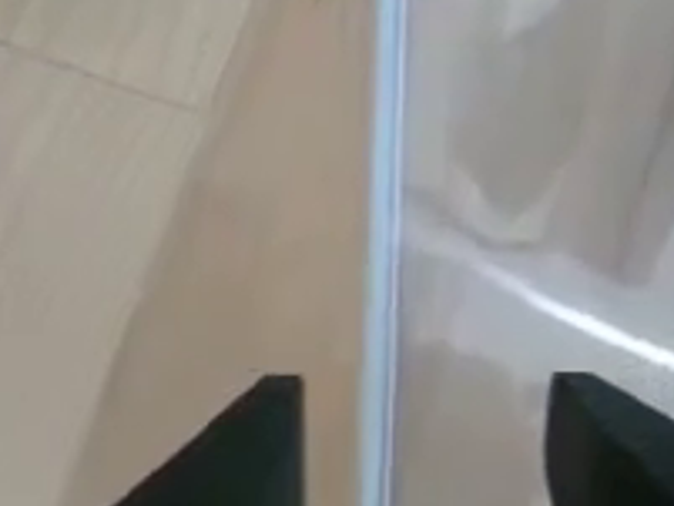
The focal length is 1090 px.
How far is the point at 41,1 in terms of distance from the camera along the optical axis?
0.161 m

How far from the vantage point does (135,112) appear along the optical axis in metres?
0.161

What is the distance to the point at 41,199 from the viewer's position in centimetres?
15.9

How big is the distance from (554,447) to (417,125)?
0.230 feet

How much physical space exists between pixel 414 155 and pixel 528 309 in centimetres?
2.8

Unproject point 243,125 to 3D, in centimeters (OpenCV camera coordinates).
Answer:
(-1.4, -1.9, 16.2)

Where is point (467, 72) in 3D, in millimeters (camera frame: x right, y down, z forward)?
(20, -27, 164)

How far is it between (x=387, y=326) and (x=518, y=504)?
3.2cm

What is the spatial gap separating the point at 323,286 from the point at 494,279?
0.025 metres

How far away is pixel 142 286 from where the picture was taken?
15.9cm

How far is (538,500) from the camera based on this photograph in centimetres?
16.1

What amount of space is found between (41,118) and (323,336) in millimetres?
53

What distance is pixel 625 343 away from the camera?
16.3cm

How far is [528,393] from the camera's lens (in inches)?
6.36

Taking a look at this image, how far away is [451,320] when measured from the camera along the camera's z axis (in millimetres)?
162

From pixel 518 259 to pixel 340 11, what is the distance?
0.150ft

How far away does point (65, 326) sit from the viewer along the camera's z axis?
0.158 meters

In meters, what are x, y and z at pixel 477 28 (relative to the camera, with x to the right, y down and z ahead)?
(0.021, -0.034, 0.165)
